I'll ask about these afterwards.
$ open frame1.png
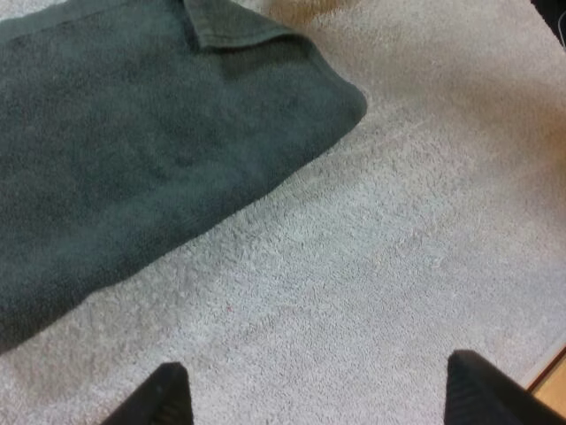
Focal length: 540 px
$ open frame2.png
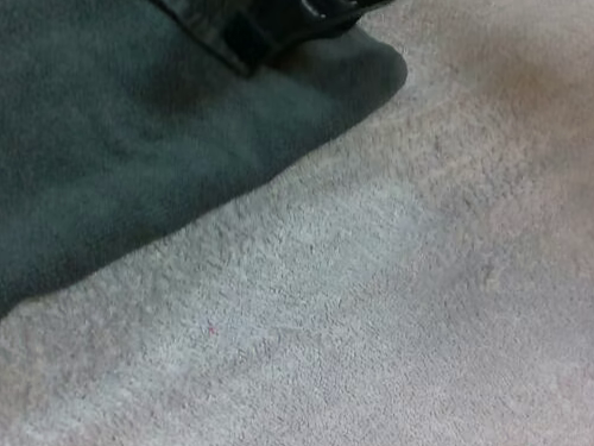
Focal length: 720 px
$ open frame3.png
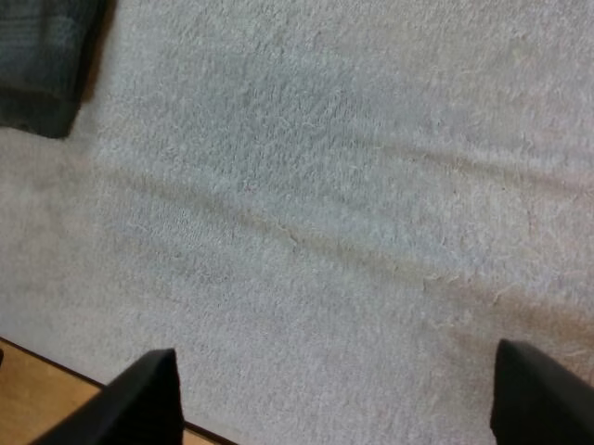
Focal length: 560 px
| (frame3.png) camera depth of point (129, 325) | 400 millimetres |
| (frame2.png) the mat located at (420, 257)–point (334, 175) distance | 61 millimetres |
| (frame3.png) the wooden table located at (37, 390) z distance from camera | 425 millimetres |
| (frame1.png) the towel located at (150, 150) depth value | 338 millimetres |
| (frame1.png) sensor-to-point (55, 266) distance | 288 millimetres |
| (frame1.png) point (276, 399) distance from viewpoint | 310 millimetres |
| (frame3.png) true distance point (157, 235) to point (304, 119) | 139 millimetres |
